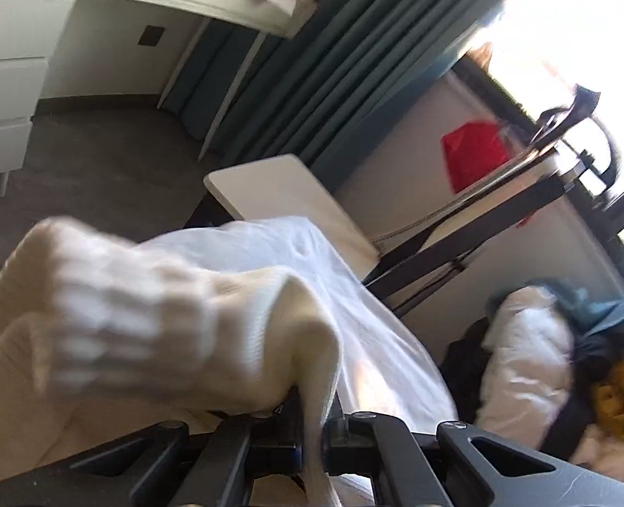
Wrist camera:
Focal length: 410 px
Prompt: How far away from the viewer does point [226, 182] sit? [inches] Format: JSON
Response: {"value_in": 35}

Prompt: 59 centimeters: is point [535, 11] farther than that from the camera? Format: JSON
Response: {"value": true}

